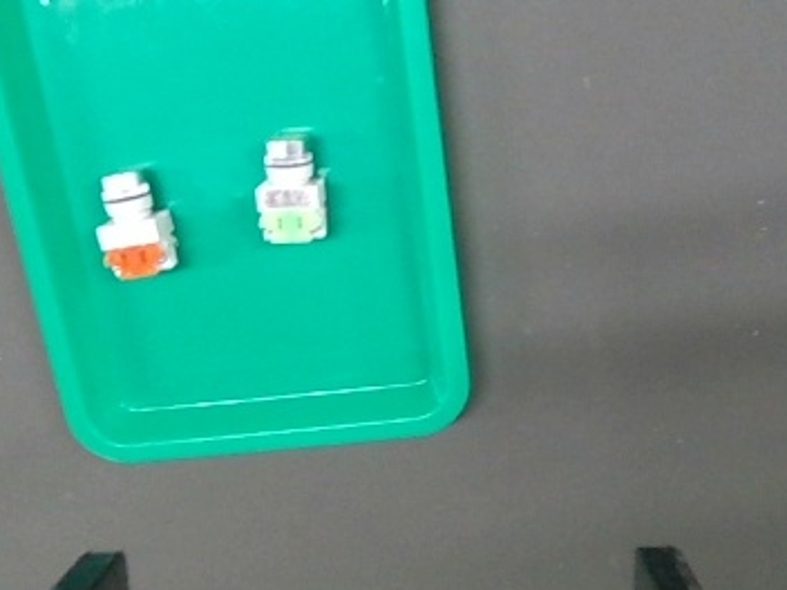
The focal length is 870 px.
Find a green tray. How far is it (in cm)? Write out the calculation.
Pixel: (153, 41)
Edges: (11, 204), (441, 150)
Apparent span = √((441 − 11)² + (204 − 150)²) = 433 px
Real span ≈ 26.3 cm
Distance = focal length × real span ÷ apparent span = 870 × 26.3 ÷ 433 = 52.8 cm
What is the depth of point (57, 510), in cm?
61.5
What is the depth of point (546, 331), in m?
0.565
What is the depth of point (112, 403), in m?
0.578
